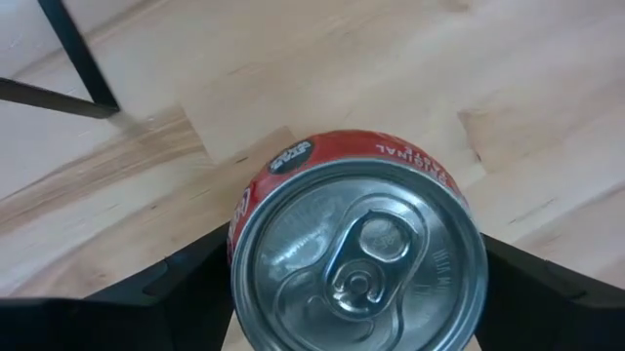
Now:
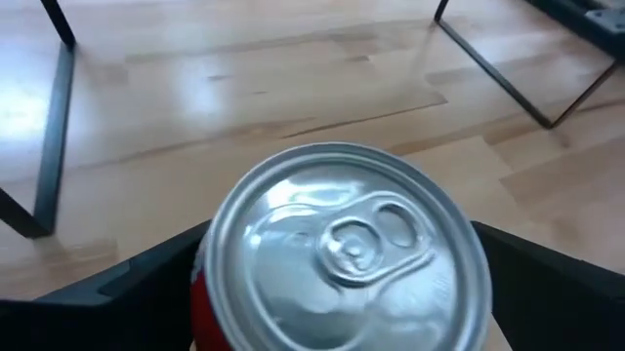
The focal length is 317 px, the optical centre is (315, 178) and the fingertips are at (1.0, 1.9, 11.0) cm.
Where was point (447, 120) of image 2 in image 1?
out of view
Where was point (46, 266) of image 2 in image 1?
[133, 141]
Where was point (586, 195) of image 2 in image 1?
out of view
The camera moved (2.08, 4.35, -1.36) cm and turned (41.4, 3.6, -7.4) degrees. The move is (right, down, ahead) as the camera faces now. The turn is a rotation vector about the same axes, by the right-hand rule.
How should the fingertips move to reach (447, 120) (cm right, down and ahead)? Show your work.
Same point in image 1: out of view, so can't triangulate
Estimated depth ≈ 28.3 cm
Right of the camera = (x - centre x) * depth / focal length = (447 - 315) * 28.3 / 317 = 11.8 cm
Down from the camera = (y - centre y) * depth / focal length = (120 - 178) * 28.3 / 317 = -5.2 cm
Offset = (right, down, depth) - fingertips = (11.8, -5.2, 28.3) - (1.0, 1.9, 11.0) = (10.8, -7.1, 17.3) cm
Between the fingers? no
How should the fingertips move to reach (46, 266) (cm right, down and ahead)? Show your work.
Same point in image 1: (133, 141)
Lens distortion: small
Without the rotation = (133, 141) rotated by (-41.4, -3.6, 7.4) degrees = (60, 367)
Parallax in y = 367 - 266 = 101 px
Pixels from centre = 367 - 178 = 189 px
Depth = (focal length * move down - pixels from centre * move ahead) / parallax = (317 * 4.35 - 189 * (-1.36)) / 101 = (1378.95 - (-257.04)) / 101 = 1635.99 / 101 = 16.2 cm
Right of the camera ≈ -13.9 cm
Down from the camera ≈ 4.6 cm
Offset = (right, down, depth) - fingertips = (-13.9, 4.6, 16.2) - (1.0, 1.9, 11.0) = (-14.9, 2.7, 5.2) cm
Between the fingers? no
